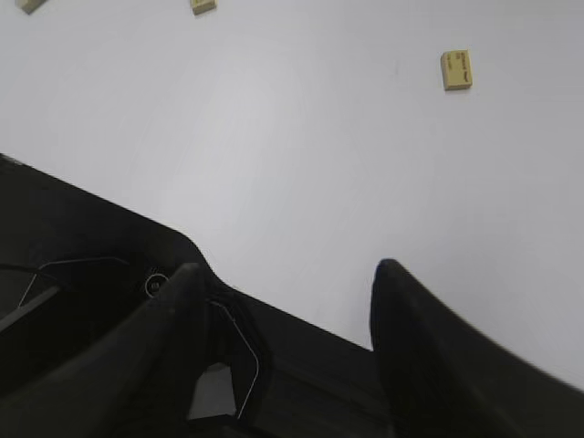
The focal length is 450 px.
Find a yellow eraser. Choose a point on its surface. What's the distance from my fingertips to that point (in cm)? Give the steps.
Where the fingertips would meet: at (289, 295), depth ≈ 12.1 cm
Yellow eraser: at (457, 72), depth ≈ 38.5 cm
Ahead = object depth - fingertip depth = 38.5 - 12.1 = 26.4 cm
Right of the fingertips ≈ 14.1 cm
Down from the fingertips ≈ -13.6 cm
Total distance = √(ahead² + right² + down²) = √(26.4² + 14.1² + (-13.6)²) = 32.9 cm
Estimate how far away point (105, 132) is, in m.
0.39
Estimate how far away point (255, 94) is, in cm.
39.4
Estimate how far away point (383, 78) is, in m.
0.40
